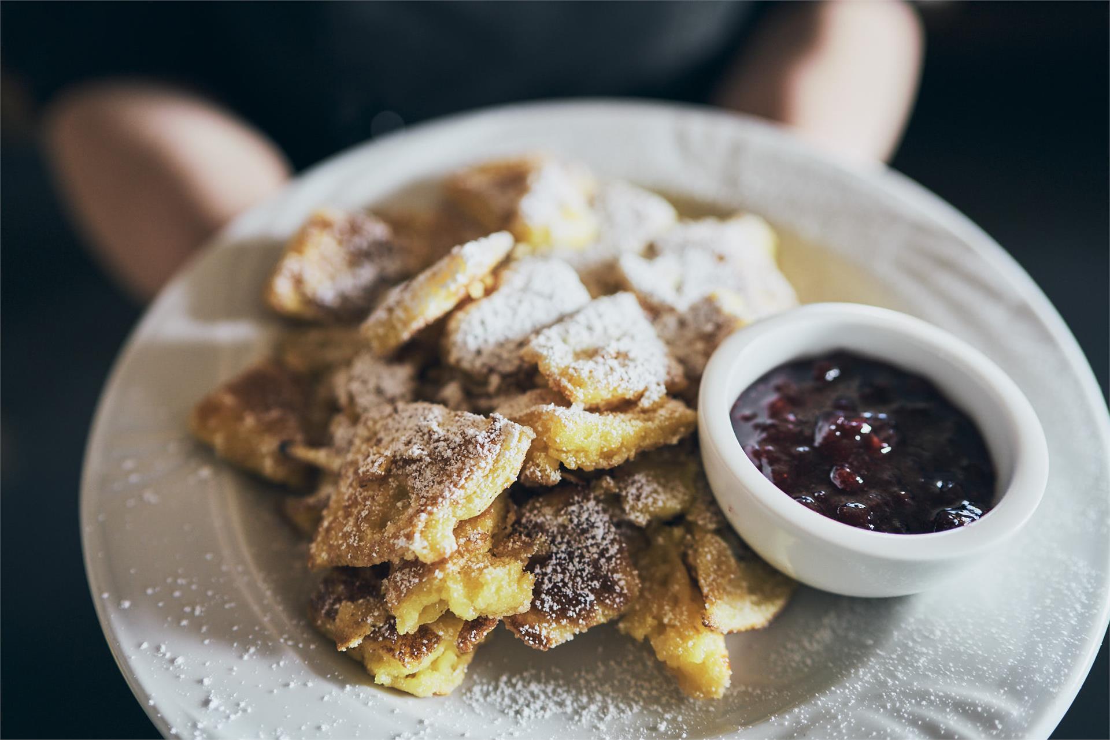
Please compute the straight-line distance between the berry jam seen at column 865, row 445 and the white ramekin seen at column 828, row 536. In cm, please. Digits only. 2.6
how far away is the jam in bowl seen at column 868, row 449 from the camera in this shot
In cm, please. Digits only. 26.6
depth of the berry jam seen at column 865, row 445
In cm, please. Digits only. 26.7
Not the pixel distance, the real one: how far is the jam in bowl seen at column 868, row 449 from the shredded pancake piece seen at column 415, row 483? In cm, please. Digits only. 10.4
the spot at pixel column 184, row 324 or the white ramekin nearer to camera white ramekin
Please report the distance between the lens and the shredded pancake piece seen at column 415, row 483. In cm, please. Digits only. 26.7
